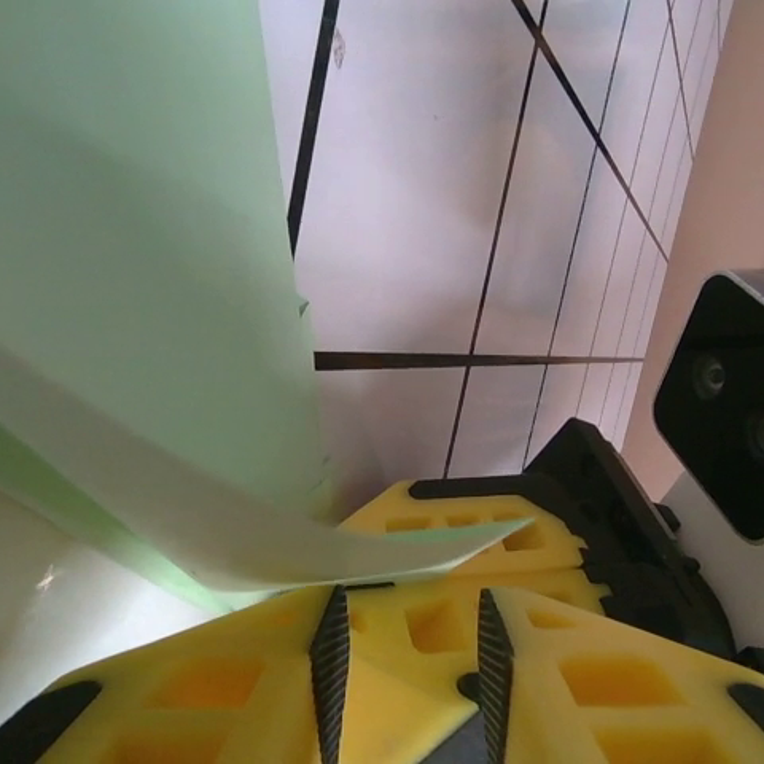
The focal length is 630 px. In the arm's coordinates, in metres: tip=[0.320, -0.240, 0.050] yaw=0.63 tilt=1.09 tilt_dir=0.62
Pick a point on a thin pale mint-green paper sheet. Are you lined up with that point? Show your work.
Thin pale mint-green paper sheet: pixel (97, 274)
Going straight down, the gripper lands at: (246, 547)
Offset right in the picture: about -0.011 m
Offset up in the picture: about 0.050 m
Picture right, in the arm's axes = (cos(yaw), sin(yaw)) = (cos(0.63), sin(0.63)) = (0.808, 0.589)
Picture up, in the arm's axes = (-sin(yaw), cos(yaw)) = (-0.589, 0.808)
Move = offset right * picture right + offset up * picture up = -0.011 * (0.808, 0.589) + 0.050 * (-0.589, 0.808) = (-0.038, 0.034) m
Goal = tip + move = (0.320, -0.240) + (-0.038, 0.034) = (0.282, -0.206) m
Length of the move = sqrt((-0.038)^2 + 0.034^2) = 0.051 m
Lined up (within 0.02 m)? 0.051 >= 0.02, so no
